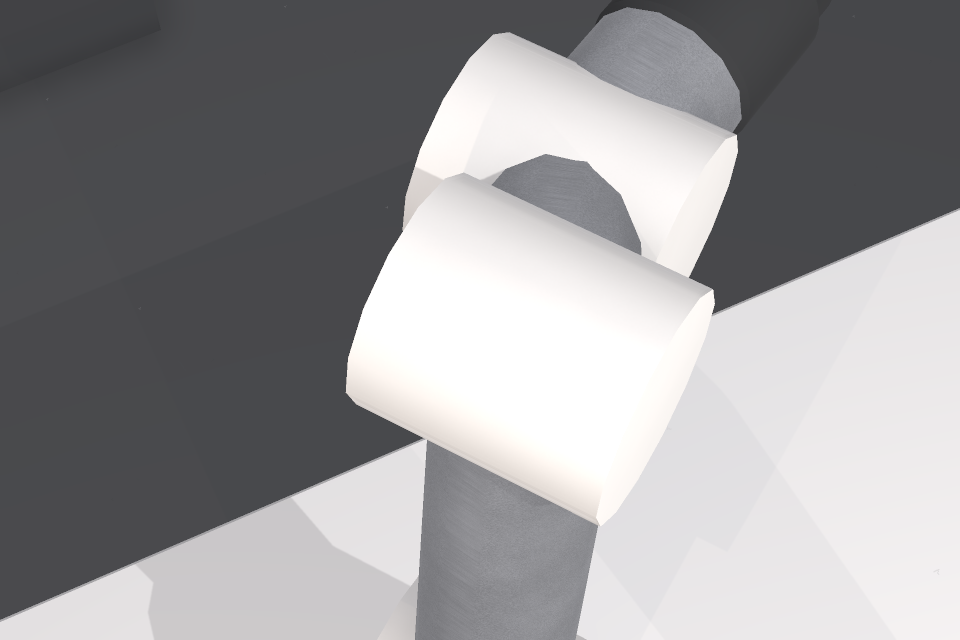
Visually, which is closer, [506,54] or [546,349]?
[546,349]

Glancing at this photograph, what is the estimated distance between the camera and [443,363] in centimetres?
77.6

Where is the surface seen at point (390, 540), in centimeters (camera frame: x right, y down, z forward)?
(-4.9, 12.2, 125.9)

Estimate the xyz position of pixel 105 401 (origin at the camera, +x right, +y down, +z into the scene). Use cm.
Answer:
(-33.5, 7.3, 204.1)

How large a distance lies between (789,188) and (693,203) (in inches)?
50.63

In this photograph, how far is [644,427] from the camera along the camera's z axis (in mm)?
795

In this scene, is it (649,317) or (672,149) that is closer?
(649,317)

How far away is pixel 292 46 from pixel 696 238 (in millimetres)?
1349

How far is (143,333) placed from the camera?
2.070 meters

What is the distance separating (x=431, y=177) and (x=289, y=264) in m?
1.245

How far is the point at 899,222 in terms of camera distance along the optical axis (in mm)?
2107

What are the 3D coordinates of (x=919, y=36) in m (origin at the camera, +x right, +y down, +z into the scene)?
(0.423, -0.273, 2.195)

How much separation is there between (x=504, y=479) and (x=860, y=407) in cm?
50.9

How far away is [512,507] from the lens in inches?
33.08

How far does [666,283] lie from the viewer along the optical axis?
78.2cm

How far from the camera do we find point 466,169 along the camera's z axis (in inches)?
33.71

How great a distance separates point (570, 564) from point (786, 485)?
1.295 ft

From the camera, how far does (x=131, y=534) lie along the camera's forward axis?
6.514 feet

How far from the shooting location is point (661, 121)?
0.860m

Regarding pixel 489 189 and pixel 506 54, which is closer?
pixel 489 189
